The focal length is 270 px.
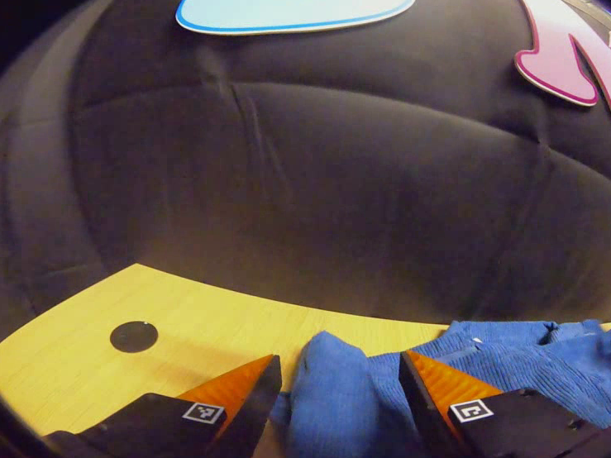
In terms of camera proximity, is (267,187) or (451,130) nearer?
(451,130)

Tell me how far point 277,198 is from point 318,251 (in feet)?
0.227

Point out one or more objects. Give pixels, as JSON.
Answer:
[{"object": "blue knit garment", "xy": [522, 362]}, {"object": "light wooden table", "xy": [59, 352]}]

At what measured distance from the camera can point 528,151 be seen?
16.6 cm

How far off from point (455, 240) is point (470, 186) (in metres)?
0.059

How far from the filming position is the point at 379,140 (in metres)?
0.203

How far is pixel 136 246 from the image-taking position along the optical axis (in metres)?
0.325

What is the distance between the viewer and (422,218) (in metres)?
0.215

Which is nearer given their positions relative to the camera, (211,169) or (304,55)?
(304,55)

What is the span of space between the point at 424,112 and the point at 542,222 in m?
0.167

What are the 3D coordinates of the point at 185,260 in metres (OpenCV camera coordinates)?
(-0.152, 0.043, 0.306)

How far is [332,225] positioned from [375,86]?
147 mm

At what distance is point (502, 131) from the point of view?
0.169 meters

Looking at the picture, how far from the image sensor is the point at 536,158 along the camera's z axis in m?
0.165

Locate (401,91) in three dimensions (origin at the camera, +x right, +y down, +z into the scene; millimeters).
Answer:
(75, -133, 184)

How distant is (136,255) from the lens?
33.5cm

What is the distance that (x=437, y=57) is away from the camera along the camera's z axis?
0.163 m
